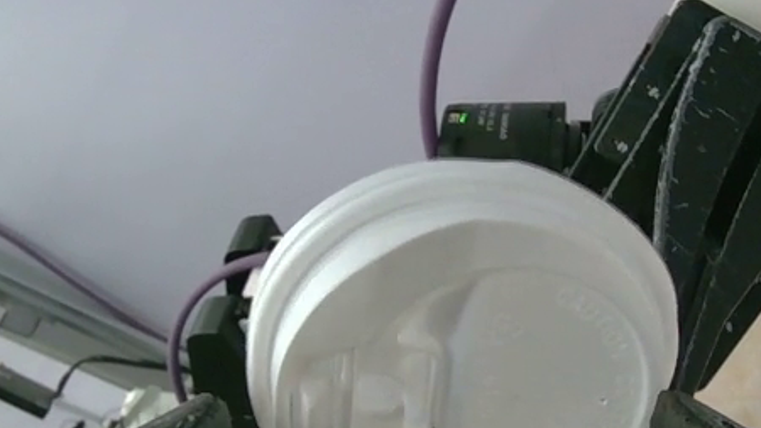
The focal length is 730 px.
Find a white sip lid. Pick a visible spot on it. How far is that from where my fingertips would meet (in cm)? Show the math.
Where the fingertips would meet: at (440, 410), depth ~ 14.9 cm
White sip lid: at (462, 334), depth ~ 12.9 cm
Ahead = object depth - fingertip depth = 12.9 - 14.9 = -2.0 cm
Right of the fingertips ~ 0.4 cm
Down from the fingertips ~ -1.6 cm
Distance = sqrt(ahead**2 + right**2 + down**2) = sqrt((-2.0)**2 + 0.4**2 + (-1.6)**2) = 2.6 cm
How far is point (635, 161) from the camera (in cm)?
21.6
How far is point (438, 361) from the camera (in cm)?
13.5
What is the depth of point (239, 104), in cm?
69.4
